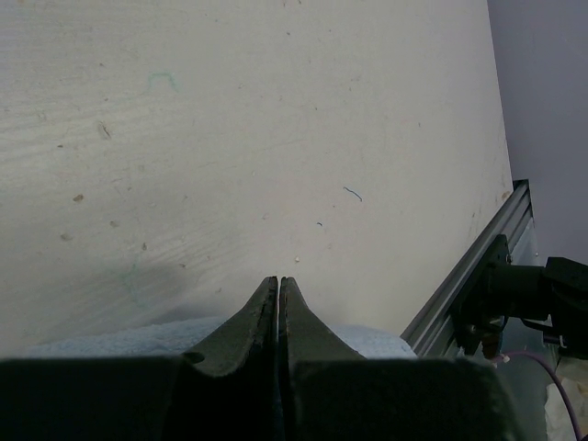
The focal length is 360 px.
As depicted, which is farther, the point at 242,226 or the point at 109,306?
the point at 242,226

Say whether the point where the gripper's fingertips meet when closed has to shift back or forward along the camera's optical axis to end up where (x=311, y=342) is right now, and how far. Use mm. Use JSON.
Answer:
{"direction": "back", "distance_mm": 66}

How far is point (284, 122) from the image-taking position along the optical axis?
0.216 m

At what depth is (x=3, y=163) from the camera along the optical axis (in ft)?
0.393

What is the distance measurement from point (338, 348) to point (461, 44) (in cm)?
47.8

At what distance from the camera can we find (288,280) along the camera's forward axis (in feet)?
0.454

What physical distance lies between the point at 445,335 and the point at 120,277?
0.326 metres

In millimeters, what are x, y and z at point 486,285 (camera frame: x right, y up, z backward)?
(221, -73, -422)

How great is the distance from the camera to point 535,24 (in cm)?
54.2

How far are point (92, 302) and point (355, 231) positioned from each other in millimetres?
176

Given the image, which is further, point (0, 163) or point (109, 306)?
point (109, 306)

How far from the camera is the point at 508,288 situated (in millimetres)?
408

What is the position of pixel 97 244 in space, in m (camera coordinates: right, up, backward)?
(-0.080, -0.008, -0.140)

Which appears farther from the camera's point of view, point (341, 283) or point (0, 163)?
point (341, 283)

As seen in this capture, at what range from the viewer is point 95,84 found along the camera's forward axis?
0.141 m

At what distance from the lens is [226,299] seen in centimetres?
18.2

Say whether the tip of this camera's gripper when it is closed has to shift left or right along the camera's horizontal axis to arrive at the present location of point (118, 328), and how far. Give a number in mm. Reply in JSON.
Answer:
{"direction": "left", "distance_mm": 65}

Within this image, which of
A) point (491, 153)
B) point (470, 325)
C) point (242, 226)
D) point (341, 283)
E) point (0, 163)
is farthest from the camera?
point (491, 153)

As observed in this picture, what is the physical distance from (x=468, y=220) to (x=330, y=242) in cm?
26.5

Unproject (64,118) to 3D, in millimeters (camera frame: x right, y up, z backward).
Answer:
(-89, 40, -133)

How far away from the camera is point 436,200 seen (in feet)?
1.208

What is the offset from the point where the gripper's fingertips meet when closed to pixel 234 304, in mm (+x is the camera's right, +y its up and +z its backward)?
(-26, -17, -37)

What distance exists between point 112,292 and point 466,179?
0.408 metres

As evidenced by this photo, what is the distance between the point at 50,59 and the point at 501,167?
57.3 cm

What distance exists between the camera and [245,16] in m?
0.197

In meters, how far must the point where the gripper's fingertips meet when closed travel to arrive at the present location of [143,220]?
0.065

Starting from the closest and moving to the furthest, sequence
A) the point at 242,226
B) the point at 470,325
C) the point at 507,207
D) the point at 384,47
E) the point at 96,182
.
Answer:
the point at 96,182, the point at 242,226, the point at 384,47, the point at 470,325, the point at 507,207
